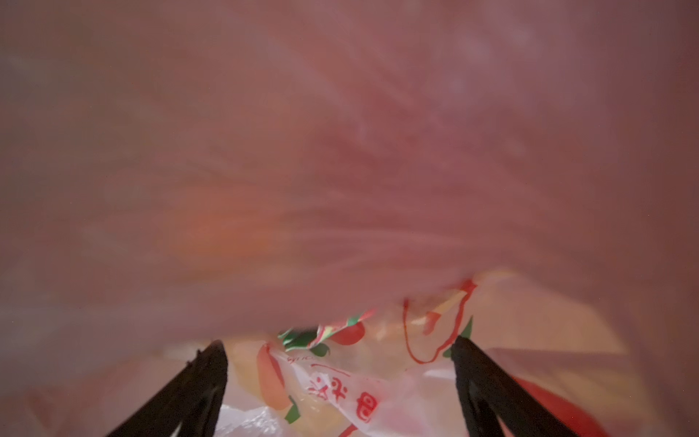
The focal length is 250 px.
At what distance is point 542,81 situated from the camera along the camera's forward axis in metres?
0.13

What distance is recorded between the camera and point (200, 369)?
77 mm

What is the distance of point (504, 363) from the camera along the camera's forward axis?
165 millimetres

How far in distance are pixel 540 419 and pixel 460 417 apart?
162mm

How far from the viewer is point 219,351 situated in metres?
0.09

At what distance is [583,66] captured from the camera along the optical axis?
124 millimetres

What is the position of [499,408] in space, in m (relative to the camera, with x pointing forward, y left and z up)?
(0.069, -0.045, -0.052)

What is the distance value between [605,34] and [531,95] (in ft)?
0.12

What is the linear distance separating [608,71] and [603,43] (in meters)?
0.01

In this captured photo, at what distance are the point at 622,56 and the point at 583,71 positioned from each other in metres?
0.01

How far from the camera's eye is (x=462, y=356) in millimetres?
88

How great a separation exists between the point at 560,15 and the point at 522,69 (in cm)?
2.6

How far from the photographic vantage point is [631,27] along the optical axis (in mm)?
116

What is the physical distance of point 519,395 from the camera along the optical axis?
6.5 centimetres

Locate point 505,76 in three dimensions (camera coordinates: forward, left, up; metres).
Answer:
(0.137, -0.092, 0.071)

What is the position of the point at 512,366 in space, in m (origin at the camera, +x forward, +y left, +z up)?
(0.164, -0.115, -0.097)

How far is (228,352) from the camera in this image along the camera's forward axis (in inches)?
8.10

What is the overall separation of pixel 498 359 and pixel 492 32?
0.19m
